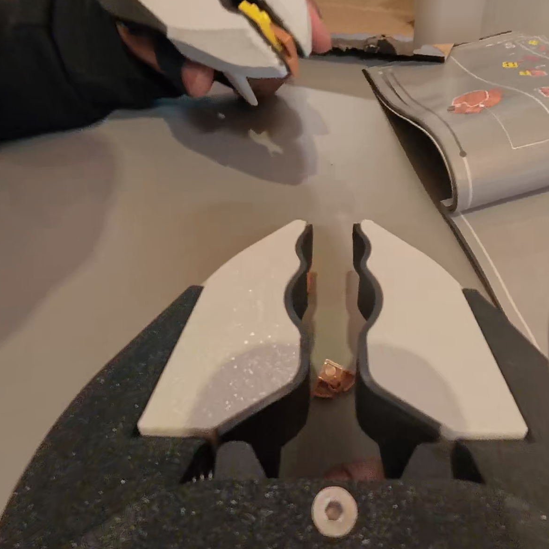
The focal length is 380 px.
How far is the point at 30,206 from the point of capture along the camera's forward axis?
0.914 feet

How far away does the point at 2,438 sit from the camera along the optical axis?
0.20 meters

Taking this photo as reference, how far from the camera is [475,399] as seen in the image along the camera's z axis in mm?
65

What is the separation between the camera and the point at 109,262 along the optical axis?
236 mm

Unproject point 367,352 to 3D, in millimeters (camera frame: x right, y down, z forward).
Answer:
(20, 16, 76)

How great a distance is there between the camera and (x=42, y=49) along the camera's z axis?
280mm

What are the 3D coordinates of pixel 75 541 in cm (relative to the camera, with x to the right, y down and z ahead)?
(-2.5, 3.5, 5.7)

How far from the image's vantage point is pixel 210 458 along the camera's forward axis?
68 mm

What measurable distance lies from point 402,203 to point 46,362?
20.2 cm

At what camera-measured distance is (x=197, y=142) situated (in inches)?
10.86

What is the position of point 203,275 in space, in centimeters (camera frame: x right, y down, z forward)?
(-3.5, 0.0, 21.5)

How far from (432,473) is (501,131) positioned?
0.566 ft

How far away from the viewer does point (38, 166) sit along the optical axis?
0.30 metres

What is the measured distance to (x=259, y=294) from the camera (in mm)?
94

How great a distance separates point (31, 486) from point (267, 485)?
35mm
